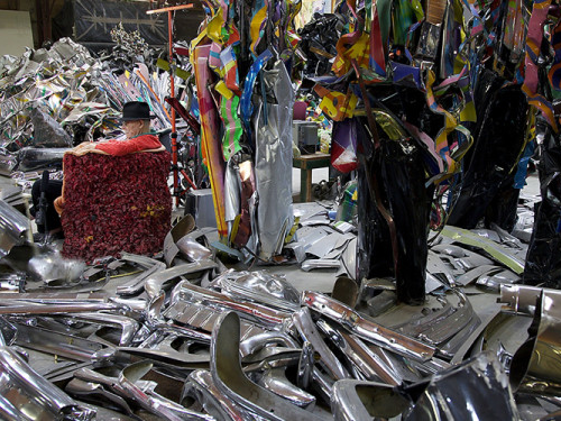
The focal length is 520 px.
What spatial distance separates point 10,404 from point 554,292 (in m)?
1.69

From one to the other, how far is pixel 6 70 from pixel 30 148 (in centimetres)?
333

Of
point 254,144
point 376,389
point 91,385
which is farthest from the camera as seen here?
point 254,144

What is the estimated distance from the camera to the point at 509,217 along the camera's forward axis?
4179 millimetres

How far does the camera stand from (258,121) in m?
3.38

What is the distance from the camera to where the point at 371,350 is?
2.10 m

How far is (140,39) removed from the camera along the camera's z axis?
9.47 m

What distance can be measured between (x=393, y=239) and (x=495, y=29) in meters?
1.91

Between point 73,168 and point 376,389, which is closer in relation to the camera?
point 376,389

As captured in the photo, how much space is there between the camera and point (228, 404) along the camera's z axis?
1.71 m

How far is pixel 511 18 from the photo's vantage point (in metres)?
3.10

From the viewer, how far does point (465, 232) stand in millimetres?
3812

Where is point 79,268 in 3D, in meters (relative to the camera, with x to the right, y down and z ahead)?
(-1.28, 0.37, 3.38)

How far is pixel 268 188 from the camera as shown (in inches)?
135

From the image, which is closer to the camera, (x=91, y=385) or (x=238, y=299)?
(x=91, y=385)

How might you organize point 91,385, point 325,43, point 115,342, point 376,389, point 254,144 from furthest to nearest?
point 325,43 → point 254,144 → point 115,342 → point 91,385 → point 376,389

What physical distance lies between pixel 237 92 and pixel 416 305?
1744 mm

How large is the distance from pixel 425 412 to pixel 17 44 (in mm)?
13761

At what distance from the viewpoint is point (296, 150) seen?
15.7 feet

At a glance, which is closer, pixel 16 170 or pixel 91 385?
pixel 91 385

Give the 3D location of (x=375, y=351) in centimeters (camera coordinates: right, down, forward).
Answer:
(39, 58, 210)

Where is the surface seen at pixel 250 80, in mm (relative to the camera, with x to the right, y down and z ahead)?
(-183, -815, 3244)

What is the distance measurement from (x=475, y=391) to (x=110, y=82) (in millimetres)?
7632
